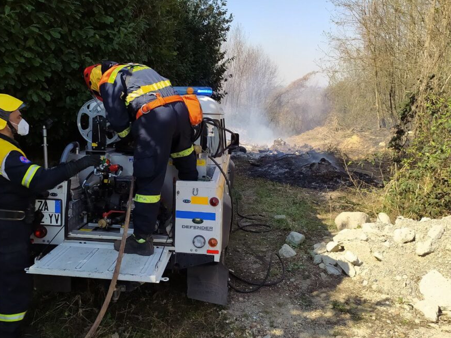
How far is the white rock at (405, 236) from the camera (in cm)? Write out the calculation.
Endpoints: (392, 235), (415, 235)
Real size ≈ 31.7 cm
Size in pixels = 415 − 392 = 23 px
Focal length ≈ 350 px
Depth = focal length × real size ÷ size in pixels = 350 × 31.7 ÷ 23 = 482.4 cm
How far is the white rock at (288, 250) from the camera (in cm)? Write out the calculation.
Endpoints: (283, 244), (294, 256)
Real size ≈ 23.7 cm
Size in pixels = √((294 − 283)² + (256 − 244)²) = 16 px
Depth = focal length × real size ÷ size in pixels = 350 × 23.7 ÷ 16 = 518.4 cm
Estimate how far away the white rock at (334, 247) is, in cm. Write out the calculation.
Endpoints: (325, 248), (342, 247)
Real size ≈ 23.4 cm
Size in pixels = √((342 − 325)² + (248 − 247)²) = 17 px
Depth = focal length × real size ÷ size in pixels = 350 × 23.4 ÷ 17 = 481.8 cm
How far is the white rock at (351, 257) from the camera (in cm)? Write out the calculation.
Endpoints: (344, 252), (361, 264)
Real size ≈ 26.7 cm
Size in pixels = √((361 − 344)² + (264 − 252)²) = 21 px
Depth = focal length × real size ÷ size in pixels = 350 × 26.7 ÷ 21 = 445.0 cm
